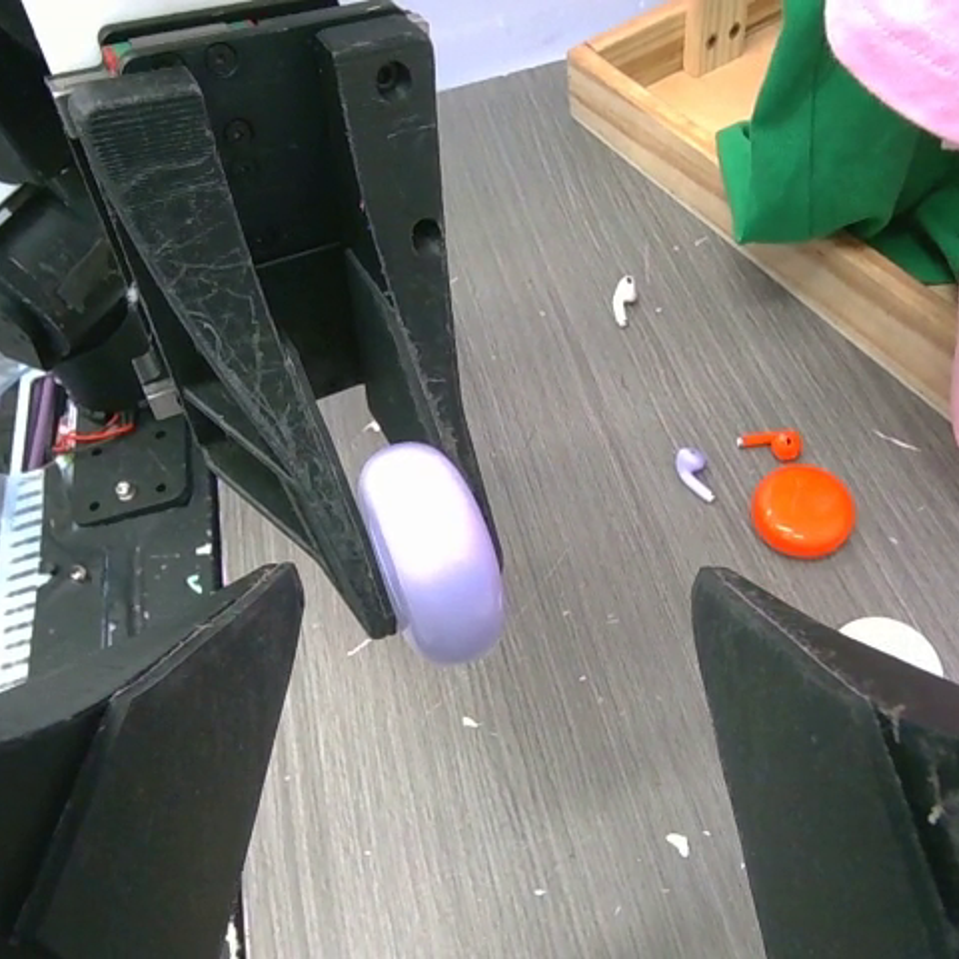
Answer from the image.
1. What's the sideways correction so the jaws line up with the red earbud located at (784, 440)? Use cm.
15.1 cm right
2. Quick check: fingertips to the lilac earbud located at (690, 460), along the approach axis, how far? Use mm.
198 mm
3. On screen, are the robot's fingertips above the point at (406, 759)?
yes
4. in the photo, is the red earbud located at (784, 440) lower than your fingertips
no
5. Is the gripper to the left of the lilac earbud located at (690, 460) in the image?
yes
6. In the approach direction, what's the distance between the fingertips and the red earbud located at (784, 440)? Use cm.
20.5 cm
